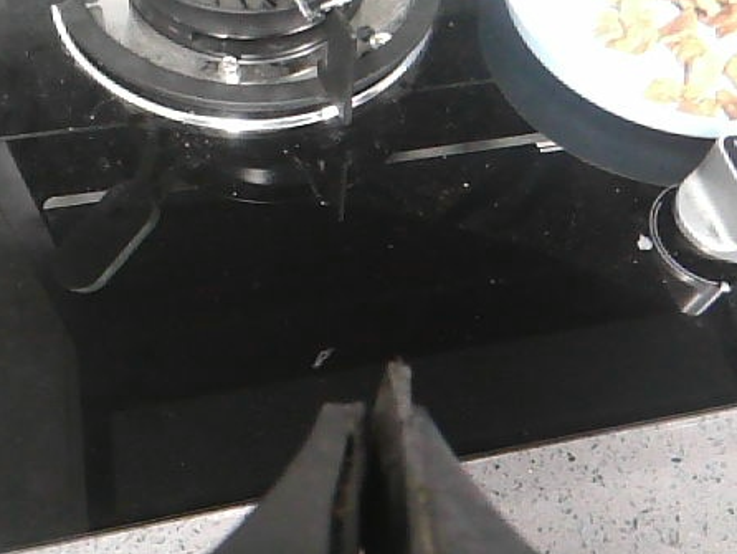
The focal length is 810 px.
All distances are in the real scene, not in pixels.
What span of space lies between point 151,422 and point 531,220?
16.9 centimetres

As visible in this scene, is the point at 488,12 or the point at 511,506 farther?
the point at 488,12

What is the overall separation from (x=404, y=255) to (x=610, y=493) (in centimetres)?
11.7

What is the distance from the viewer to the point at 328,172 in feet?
1.12

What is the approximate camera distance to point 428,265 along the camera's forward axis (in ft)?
1.05

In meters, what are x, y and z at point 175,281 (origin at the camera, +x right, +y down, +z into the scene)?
(-0.073, 0.002, 0.310)

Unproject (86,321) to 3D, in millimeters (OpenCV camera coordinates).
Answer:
(-103, 16, 300)

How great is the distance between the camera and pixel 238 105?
0.34 metres

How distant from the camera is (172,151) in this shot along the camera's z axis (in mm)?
341

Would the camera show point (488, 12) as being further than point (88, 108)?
Yes

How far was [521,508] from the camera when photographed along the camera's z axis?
27.8 cm

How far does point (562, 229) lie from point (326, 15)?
0.416 feet

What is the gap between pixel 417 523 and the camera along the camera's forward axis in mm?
85

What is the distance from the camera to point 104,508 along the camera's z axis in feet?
0.88

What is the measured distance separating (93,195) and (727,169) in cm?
24.6

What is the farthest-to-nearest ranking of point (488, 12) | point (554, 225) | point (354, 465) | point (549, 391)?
point (488, 12) > point (554, 225) > point (549, 391) > point (354, 465)

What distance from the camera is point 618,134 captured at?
360 mm

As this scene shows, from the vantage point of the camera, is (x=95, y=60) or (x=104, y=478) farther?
(x=95, y=60)

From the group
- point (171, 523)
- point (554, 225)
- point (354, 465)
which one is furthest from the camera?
point (554, 225)

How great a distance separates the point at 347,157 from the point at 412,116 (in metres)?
0.04

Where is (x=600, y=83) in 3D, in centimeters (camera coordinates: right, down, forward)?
(10.1, -8.4, 35.3)

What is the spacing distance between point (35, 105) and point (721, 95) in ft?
0.98

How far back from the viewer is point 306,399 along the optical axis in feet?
0.95
